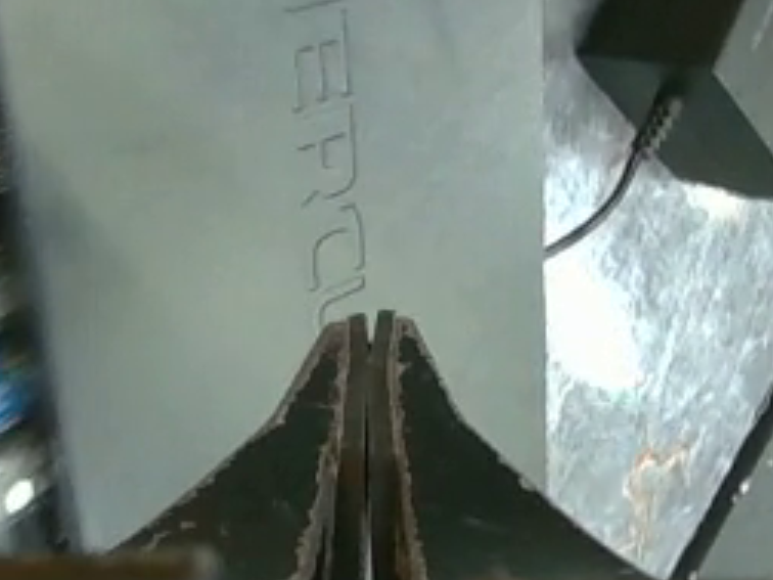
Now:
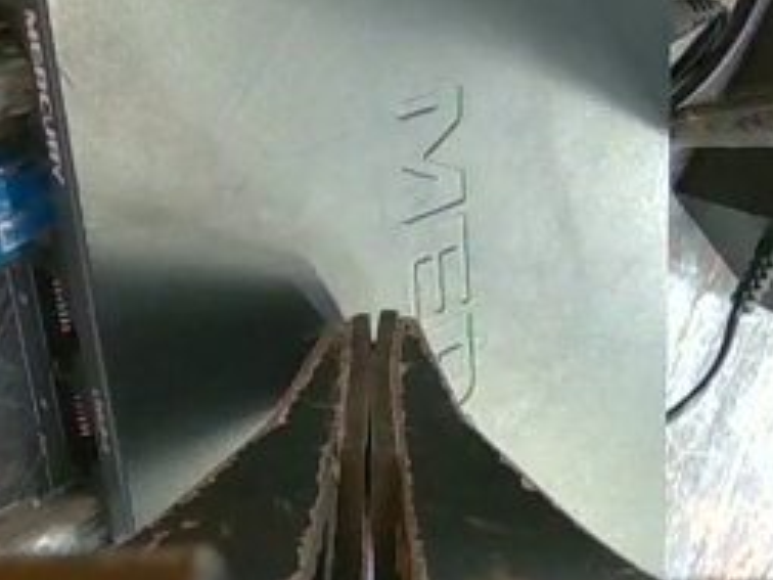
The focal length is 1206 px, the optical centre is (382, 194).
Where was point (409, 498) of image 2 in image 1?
on the gripper
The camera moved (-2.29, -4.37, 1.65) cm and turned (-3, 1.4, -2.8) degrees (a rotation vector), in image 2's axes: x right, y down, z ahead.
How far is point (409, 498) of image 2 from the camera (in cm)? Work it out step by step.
Match in image 1: it moves with the camera, so can't triangulate
Depth by eye ≈ 8.9 cm
